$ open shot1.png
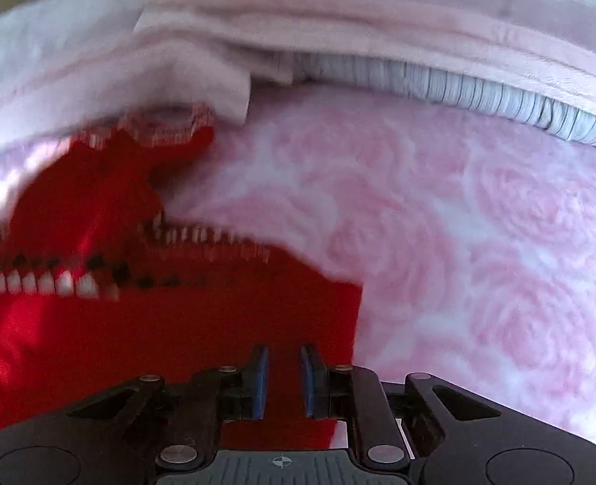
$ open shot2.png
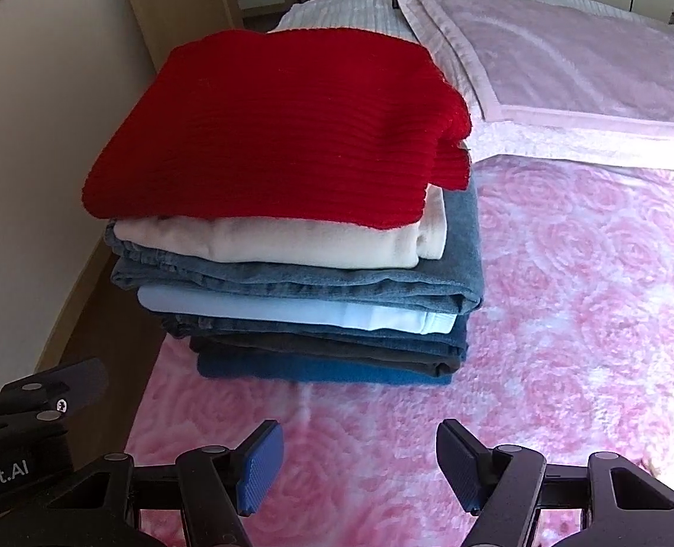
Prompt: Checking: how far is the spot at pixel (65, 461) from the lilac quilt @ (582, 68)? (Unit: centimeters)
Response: 80.8 centimeters or so.

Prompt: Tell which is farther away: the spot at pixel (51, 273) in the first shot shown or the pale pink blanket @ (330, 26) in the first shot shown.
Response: the pale pink blanket @ (330, 26) in the first shot shown

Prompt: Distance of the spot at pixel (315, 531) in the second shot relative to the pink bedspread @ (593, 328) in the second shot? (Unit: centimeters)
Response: The distance is about 40.4 centimeters.

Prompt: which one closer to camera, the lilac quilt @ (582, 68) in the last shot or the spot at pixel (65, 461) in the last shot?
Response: Should be the spot at pixel (65, 461) in the last shot.

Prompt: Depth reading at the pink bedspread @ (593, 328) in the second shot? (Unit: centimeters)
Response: It's 48.5 centimeters away.

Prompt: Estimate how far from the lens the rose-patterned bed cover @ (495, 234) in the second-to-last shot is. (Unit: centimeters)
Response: About 24.8 centimeters.

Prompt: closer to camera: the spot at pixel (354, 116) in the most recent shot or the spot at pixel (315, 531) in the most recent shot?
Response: The nearer one is the spot at pixel (354, 116) in the most recent shot.

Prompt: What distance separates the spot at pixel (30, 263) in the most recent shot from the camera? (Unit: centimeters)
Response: It's roughly 108.7 centimeters from the lens.

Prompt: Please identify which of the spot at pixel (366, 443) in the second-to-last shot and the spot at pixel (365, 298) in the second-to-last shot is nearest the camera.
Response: The spot at pixel (366, 443) in the second-to-last shot is closest.

